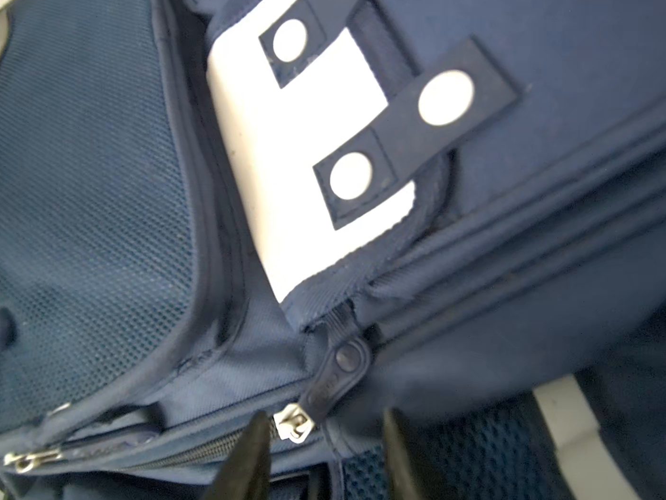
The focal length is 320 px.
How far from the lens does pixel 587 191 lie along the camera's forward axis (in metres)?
0.070

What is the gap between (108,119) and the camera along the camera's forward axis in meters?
0.125

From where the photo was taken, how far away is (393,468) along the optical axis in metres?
0.081

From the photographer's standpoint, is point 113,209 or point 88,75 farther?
point 88,75

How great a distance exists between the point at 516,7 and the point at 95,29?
0.172 m

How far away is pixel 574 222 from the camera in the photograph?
7.4cm

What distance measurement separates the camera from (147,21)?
133 mm

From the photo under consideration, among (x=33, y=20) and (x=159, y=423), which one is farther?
(x=33, y=20)

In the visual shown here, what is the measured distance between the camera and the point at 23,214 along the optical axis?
125 mm

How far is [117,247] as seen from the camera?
4.19 inches

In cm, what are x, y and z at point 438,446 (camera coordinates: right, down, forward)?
(3.0, 5.2, 9.1)

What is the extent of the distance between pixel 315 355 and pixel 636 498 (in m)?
0.079

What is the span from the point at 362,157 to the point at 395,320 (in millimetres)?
46

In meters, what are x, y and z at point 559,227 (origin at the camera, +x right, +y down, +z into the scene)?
(0.053, -0.005, 0.075)

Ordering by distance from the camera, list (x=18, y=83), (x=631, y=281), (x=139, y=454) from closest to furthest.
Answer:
(x=631, y=281)
(x=139, y=454)
(x=18, y=83)

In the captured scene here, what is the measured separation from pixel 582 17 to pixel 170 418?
0.163 meters

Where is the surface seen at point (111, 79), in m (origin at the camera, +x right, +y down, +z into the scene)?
(-0.092, -0.066, 0.131)

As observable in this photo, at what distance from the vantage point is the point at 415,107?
0.087 m

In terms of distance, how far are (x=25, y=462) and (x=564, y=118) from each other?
19.1 centimetres

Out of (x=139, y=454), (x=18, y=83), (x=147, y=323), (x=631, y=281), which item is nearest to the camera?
(x=631, y=281)

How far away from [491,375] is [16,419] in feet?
0.503

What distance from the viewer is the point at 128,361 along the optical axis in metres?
0.100
